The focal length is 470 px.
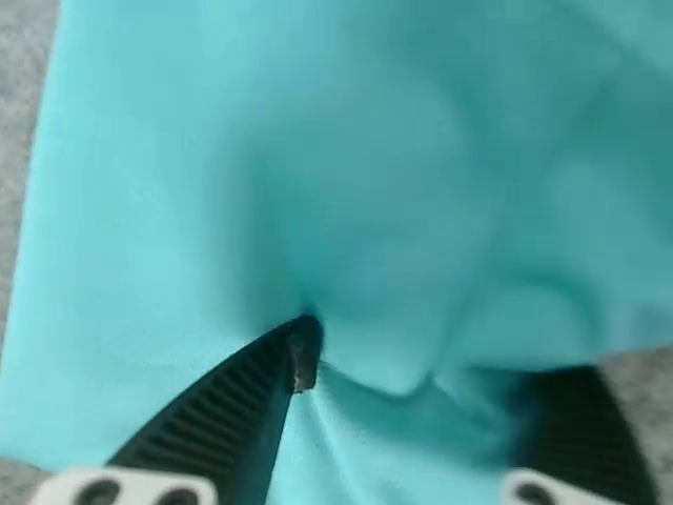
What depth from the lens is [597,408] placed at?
0.093 meters

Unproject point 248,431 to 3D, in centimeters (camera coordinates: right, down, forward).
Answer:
(-1.9, 3.4, 9.0)

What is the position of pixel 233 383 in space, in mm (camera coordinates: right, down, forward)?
(-24, 28, 101)

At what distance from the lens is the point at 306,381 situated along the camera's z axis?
12.1 cm

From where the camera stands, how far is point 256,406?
97 millimetres

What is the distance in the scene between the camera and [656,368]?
0.370 ft

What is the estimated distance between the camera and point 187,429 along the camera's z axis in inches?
3.46

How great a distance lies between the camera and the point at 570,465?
0.259 ft

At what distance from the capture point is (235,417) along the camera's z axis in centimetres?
9.3

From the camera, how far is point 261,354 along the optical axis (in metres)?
0.112

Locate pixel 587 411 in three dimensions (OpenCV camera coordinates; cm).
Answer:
(4.6, 3.1, 9.2)

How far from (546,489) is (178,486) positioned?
0.057 meters

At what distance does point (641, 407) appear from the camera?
0.385 feet
